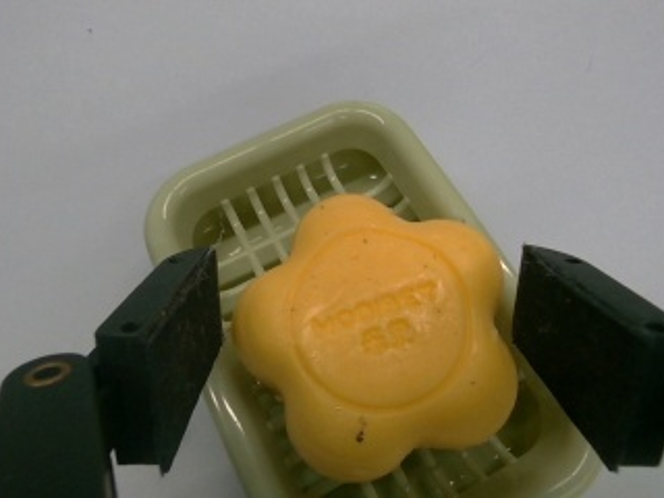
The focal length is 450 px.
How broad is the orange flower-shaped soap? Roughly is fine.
5cm

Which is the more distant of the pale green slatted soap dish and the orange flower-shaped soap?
The pale green slatted soap dish

